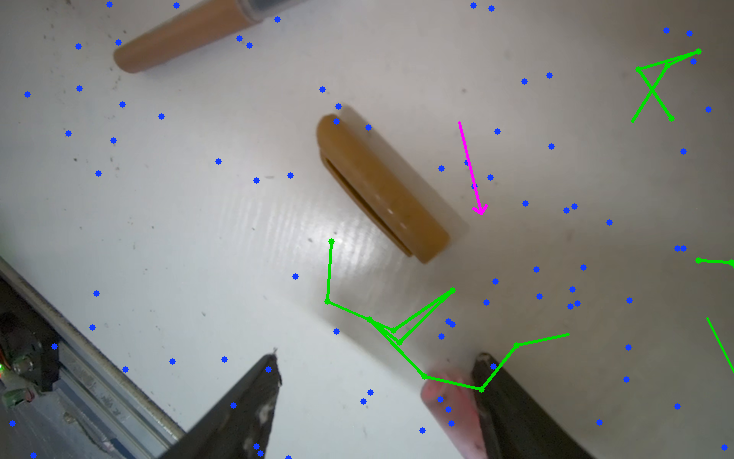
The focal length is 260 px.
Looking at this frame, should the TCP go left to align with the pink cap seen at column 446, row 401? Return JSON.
{"value": false}
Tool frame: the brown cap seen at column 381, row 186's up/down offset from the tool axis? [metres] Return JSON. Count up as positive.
{"up_m": 0.060}
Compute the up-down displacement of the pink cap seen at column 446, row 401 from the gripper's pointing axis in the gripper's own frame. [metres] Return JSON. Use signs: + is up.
{"up_m": -0.010}
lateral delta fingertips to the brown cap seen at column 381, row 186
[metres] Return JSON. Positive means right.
{"right_m": 0.002}
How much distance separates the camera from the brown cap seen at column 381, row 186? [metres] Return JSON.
{"value_m": 0.087}
